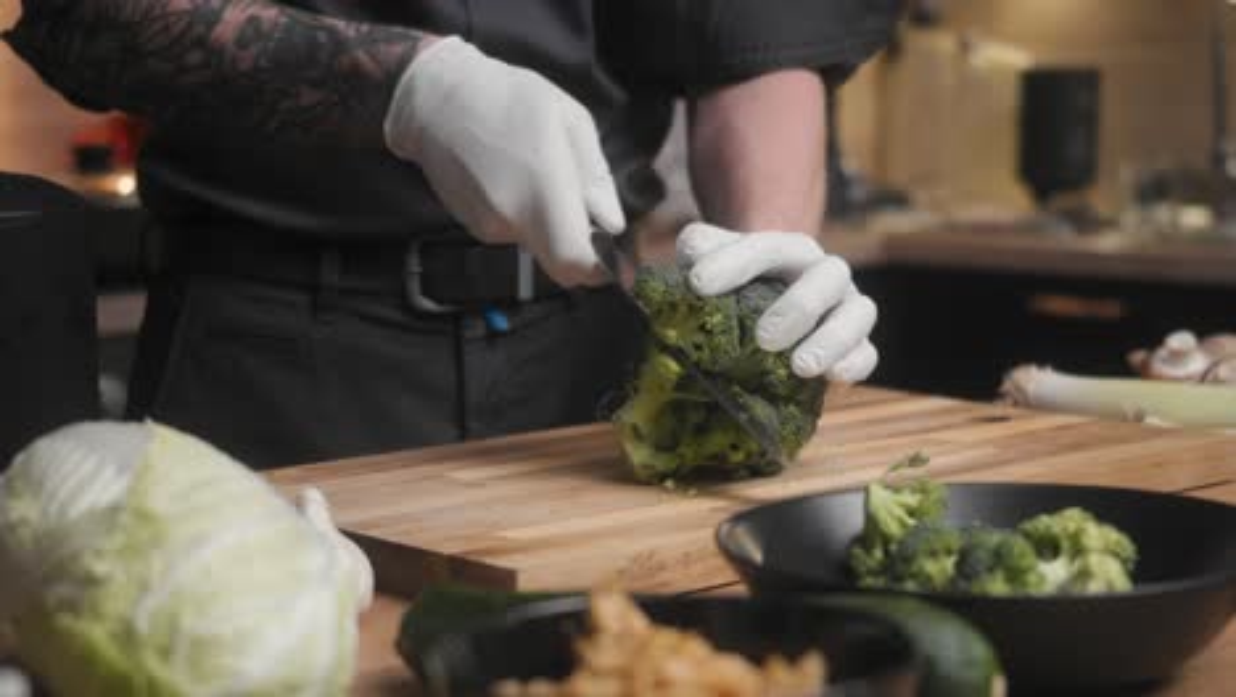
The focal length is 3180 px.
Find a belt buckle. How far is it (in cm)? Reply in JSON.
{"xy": [447, 307], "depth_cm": 227.0}
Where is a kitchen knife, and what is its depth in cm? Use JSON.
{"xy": [674, 352], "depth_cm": 192.4}
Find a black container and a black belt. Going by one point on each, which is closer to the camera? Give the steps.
Black container: pixel (1057, 130), depth ~ 421.6 cm
Black belt: pixel (373, 267), depth ~ 226.5 cm
Depths: 226.5 < 421.6
Answer: black belt
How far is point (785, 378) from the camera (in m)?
1.939
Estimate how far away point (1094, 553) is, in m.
1.534
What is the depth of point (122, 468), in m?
1.446
